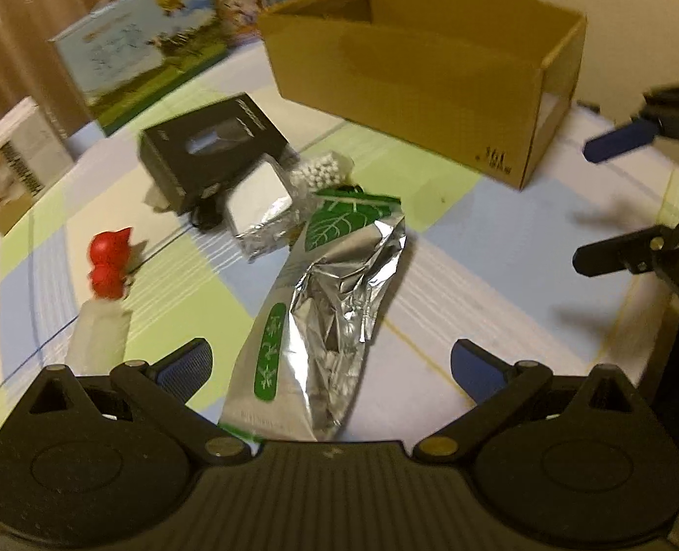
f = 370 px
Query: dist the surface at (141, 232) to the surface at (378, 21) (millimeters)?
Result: 465 mm
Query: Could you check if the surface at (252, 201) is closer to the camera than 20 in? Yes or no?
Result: Yes
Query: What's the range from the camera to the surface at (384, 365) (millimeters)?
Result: 240 mm
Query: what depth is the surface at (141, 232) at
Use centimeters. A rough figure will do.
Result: 35 cm
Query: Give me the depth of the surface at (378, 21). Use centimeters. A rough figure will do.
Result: 47 cm
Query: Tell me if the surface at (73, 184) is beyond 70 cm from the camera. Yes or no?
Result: No
